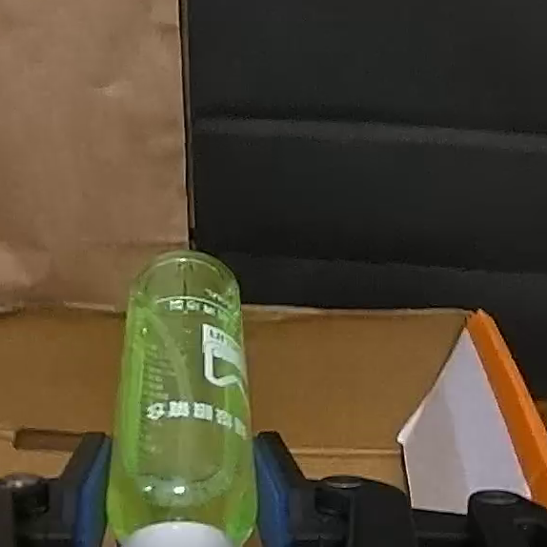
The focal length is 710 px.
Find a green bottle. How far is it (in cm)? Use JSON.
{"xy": [182, 452], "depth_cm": 12.5}
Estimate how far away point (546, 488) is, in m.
0.166
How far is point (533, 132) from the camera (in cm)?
26.8
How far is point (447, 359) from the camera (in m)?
0.260
